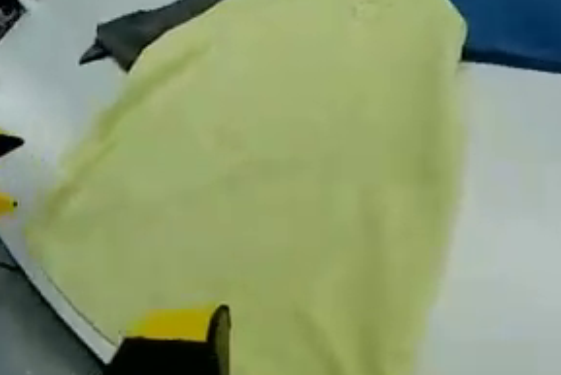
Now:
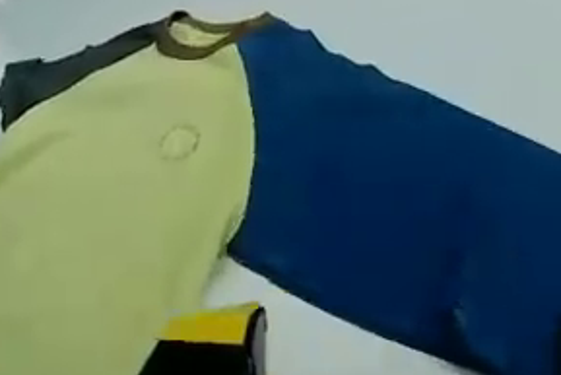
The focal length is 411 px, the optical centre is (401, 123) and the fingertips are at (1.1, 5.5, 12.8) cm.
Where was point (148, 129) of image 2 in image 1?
[326, 11]
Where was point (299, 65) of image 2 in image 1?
out of view
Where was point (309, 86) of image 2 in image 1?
out of view
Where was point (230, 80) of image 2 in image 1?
out of view
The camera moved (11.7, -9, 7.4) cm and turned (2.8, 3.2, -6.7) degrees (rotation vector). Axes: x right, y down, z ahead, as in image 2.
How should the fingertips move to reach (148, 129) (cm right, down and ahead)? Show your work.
In image 1: (326, 11)
Lens distortion: too large to triangulate
Estimated depth ≈ 25.8 cm
Right of the camera ≈ -18.4 cm
Down from the camera ≈ 0.4 cm
Offset = (right, down, depth) − fingertips = (-18.4, 0.4, 25.8) − (1.1, 5.5, 12.8) = (-19.5, -5.1, 13.0) cm
Would closing now pinch that exact spot? no
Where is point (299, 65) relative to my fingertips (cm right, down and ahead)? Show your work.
In image 1: out of view, so can't triangulate
Estimated depth ≈ 28.3 cm
Right of the camera ≈ -7.2 cm
Down from the camera ≈ -4.2 cm
Offset = (right, down, depth) − fingertips = (-7.2, -4.2, 28.3) − (1.1, 5.5, 12.8) = (-8.3, -9.7, 15.5) cm
Would closing now pinch that exact spot? no
